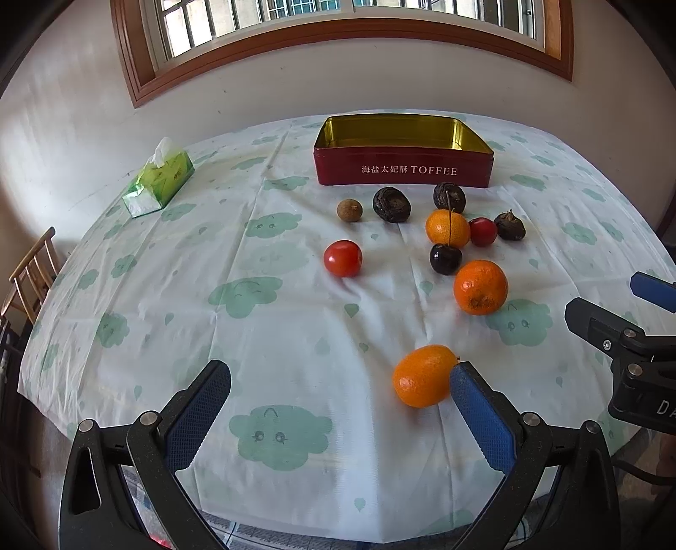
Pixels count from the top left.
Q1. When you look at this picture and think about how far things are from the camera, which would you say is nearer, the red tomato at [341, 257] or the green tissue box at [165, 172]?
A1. It looks like the red tomato is nearer.

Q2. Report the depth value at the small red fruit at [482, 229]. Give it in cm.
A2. The depth is 21.3 centimetres.

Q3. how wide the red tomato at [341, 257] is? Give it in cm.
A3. Somewhere near 3.1 centimetres.

